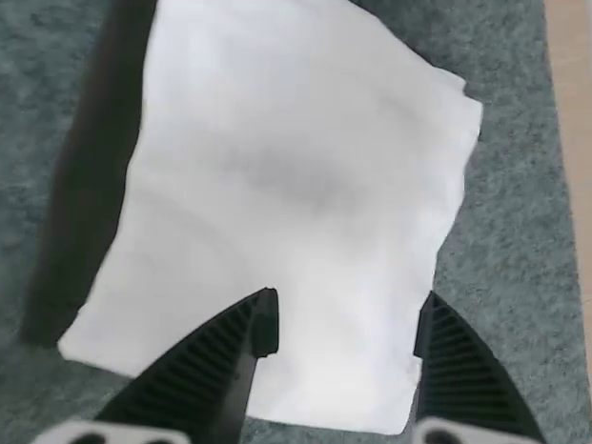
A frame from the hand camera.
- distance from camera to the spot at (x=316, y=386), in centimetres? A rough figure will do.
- The camera is 23 cm from the spot at (x=316, y=386).
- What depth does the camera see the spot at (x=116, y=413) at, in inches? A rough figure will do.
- Approximately 3 in.
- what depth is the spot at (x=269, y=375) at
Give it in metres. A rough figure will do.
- I'd say 0.22 m.
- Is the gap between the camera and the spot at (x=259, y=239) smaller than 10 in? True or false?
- True
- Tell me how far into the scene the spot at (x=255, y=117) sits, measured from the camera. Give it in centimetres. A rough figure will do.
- 20 cm, roughly.
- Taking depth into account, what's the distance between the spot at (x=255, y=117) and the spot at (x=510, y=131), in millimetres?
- Looks like 146 mm.
